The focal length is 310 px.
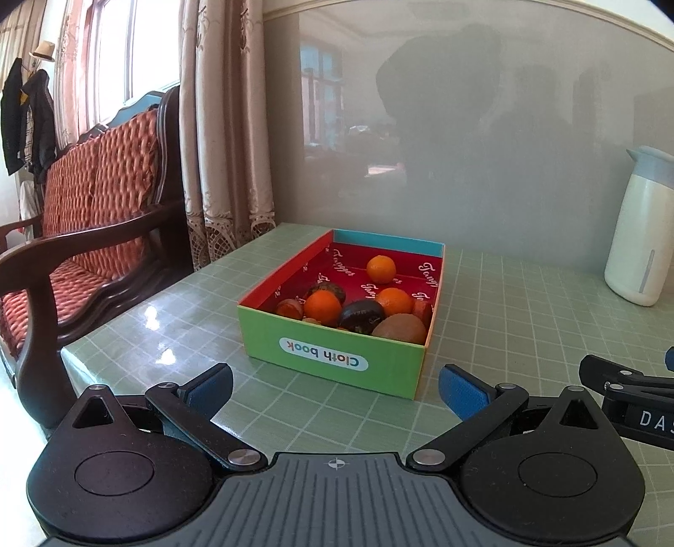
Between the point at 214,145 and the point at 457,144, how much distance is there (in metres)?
0.499

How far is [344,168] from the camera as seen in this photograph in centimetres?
64.5

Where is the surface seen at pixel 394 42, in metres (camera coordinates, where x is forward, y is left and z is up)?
(0.478, -0.115, 0.495)

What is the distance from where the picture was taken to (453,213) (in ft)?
1.911

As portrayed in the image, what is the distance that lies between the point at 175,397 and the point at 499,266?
524mm

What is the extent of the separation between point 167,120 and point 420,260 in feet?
2.317

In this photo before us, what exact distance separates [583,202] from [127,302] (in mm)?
1016

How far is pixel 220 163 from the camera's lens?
61.7 cm

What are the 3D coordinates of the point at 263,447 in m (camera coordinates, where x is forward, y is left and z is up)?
(0.204, 0.053, -0.114)

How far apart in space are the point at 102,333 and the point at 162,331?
0.092 m

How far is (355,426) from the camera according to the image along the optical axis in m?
0.225

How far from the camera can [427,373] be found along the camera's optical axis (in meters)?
0.277

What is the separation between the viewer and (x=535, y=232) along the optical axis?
1.694 ft

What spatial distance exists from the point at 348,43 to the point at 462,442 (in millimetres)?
715

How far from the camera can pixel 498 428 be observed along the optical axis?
7.0 centimetres

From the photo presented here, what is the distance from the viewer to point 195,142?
59.0 cm

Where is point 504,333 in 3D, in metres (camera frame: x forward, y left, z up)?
(0.327, -0.195, -0.050)

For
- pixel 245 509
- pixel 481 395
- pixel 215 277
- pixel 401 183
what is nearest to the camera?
pixel 245 509

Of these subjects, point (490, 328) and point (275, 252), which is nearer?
point (490, 328)

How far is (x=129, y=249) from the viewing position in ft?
2.478

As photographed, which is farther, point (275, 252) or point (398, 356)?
point (275, 252)

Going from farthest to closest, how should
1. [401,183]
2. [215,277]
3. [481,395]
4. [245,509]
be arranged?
1. [401,183]
2. [215,277]
3. [481,395]
4. [245,509]

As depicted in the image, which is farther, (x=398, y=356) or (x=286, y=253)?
(x=286, y=253)
